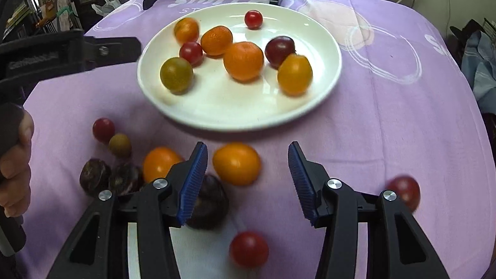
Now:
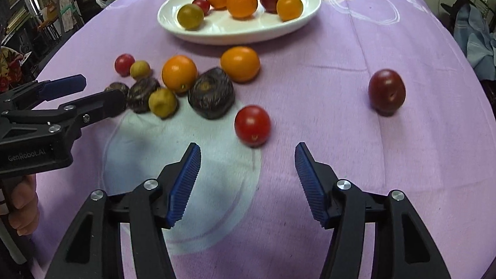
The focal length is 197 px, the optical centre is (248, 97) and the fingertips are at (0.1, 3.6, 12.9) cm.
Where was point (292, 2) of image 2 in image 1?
[300, 68]
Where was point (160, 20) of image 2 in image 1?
[140, 76]
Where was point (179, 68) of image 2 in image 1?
[162, 170]
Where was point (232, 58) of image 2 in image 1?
[227, 162]
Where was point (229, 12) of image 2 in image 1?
[226, 67]
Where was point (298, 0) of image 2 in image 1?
[307, 66]
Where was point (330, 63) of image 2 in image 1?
[344, 153]
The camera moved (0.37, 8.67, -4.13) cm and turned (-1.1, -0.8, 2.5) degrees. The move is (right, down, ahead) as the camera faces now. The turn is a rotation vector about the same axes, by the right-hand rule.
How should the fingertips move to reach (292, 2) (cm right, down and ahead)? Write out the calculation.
In image 1: (300, 68)
Lens distortion: too large to triangulate
Depth ≈ 23.4 cm
Right of the camera ≈ 5.8 cm
Down from the camera ≈ -12.6 cm
From the fingertips = (right, down, depth) - fingertips = (5.8, -12.6, 23.4) - (0.1, 3.6, 12.9) = (5.7, -16.2, 10.5) cm
Is that point where the fingertips would close? no
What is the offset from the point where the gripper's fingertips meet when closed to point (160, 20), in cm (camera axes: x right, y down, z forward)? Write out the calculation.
In image 1: (140, 76)
Lens distortion: too large to triangulate
Depth ≈ 23.9 cm
Right of the camera ≈ -12.3 cm
Down from the camera ≈ -10.6 cm
From the fingertips = (right, down, depth) - fingertips = (-12.3, -10.6, 23.9) - (0.1, 3.6, 12.9) = (-12.4, -14.2, 11.0) cm
Is that point where the fingertips would close? no
